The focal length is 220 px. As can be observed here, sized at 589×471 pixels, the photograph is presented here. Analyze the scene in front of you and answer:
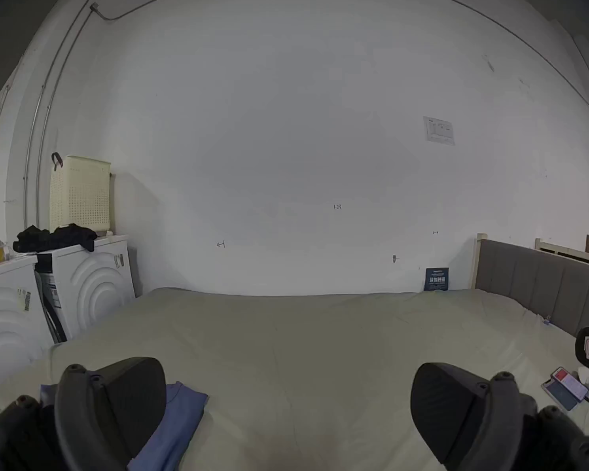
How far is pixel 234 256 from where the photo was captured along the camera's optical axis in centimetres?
121.0

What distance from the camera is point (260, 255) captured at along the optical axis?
1204 millimetres

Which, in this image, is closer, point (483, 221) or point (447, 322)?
point (447, 322)

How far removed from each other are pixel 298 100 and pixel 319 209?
2.105 ft

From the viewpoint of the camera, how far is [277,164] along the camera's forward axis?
116.8cm

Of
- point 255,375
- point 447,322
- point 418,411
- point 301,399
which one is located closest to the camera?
point 418,411

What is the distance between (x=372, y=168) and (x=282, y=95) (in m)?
0.655

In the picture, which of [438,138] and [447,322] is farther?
[438,138]

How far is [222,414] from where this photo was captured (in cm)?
35.6

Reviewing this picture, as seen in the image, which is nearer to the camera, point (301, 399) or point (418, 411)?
point (418, 411)

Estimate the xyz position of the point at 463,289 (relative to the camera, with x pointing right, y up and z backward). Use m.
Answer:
(1.013, -0.298, -1.072)

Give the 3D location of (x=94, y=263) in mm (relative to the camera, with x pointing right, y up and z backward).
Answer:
(-995, -108, -820)

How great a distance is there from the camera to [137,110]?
3.787ft

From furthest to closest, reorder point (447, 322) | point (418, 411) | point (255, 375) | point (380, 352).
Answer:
point (447, 322) → point (380, 352) → point (255, 375) → point (418, 411)

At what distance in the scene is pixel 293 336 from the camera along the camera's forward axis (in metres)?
0.707

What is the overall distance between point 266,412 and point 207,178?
45.45 inches

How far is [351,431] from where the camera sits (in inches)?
12.41

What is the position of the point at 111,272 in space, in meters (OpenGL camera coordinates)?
(-0.991, -0.174, -0.937)

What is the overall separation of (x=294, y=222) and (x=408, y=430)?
3.380 ft

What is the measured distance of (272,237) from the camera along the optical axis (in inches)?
47.13

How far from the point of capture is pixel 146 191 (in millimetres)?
1203

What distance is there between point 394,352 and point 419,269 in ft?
2.488

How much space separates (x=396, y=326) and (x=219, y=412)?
2.218ft
